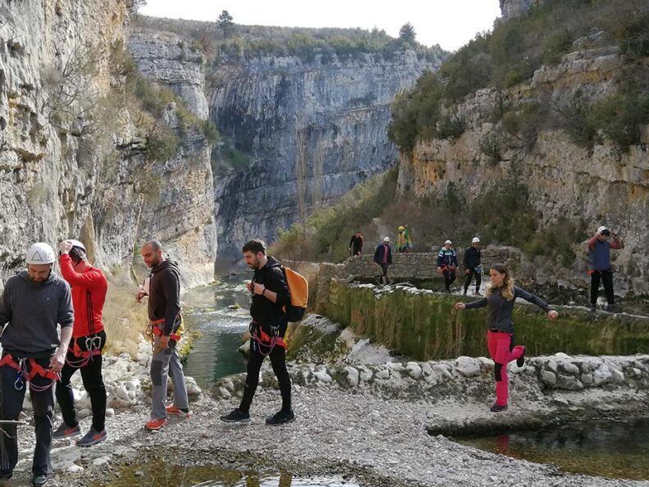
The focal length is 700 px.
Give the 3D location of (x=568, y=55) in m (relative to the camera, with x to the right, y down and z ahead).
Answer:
(8.23, -6.33, 23.98)

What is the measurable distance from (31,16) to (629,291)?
1551cm

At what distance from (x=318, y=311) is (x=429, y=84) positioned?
18.2 meters

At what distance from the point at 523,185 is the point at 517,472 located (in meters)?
20.6

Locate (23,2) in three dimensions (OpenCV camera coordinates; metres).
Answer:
(-6.35, -5.09, 14.60)

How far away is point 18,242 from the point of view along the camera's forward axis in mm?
13927

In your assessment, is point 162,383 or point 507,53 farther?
point 507,53

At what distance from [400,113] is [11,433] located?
31.9 metres

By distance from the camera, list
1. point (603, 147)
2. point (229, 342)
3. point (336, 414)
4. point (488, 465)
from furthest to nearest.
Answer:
1. point (229, 342)
2. point (603, 147)
3. point (336, 414)
4. point (488, 465)

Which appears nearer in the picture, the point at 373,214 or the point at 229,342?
the point at 229,342

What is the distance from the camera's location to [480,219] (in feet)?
89.0

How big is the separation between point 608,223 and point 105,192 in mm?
17579

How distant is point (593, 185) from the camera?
21072 millimetres

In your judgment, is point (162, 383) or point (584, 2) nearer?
point (162, 383)

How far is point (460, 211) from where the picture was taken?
29.2 metres

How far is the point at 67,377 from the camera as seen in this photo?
637cm

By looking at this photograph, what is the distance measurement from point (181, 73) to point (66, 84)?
1801 inches

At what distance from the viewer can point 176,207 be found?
5329 cm

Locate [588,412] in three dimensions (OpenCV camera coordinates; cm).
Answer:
(326, 208, 873)

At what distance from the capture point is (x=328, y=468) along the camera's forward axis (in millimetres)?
6087

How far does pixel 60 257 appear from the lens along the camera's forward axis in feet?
20.9

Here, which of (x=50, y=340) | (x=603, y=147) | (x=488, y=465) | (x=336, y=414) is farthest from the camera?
(x=603, y=147)

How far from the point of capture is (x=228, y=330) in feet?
91.6
